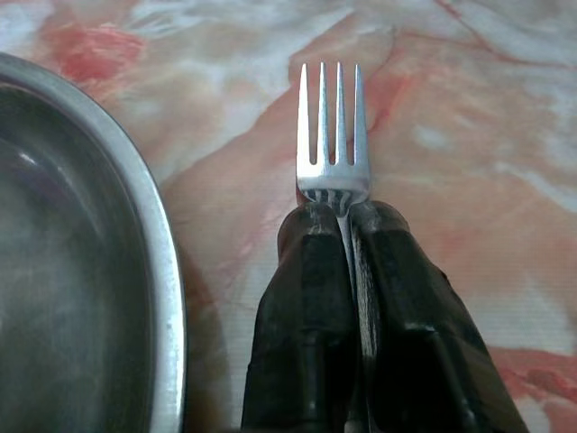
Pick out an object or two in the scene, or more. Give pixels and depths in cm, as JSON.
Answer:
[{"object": "fork", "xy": [334, 179], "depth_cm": 12.4}]

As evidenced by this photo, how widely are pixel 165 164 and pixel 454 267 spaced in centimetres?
9.7

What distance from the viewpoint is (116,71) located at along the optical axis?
0.487 ft

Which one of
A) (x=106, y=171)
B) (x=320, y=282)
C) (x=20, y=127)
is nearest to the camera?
(x=320, y=282)

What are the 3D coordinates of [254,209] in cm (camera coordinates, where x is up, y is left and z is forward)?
(0.2, 1.1, 11.3)

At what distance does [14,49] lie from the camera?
15.5cm

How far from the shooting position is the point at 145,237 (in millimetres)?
74

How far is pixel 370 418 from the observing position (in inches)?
2.98

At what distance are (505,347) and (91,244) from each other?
0.370 feet

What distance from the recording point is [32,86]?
0.096 meters

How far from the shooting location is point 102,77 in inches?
5.77

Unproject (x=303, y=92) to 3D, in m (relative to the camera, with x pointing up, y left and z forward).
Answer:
(0.049, -0.005, 0.143)

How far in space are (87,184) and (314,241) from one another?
64 millimetres

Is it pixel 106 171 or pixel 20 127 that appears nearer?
pixel 106 171

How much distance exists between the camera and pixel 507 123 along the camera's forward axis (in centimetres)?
13.8

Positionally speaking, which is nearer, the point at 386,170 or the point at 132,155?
the point at 132,155

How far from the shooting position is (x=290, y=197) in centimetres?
11.6

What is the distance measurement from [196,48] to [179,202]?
8.3 cm
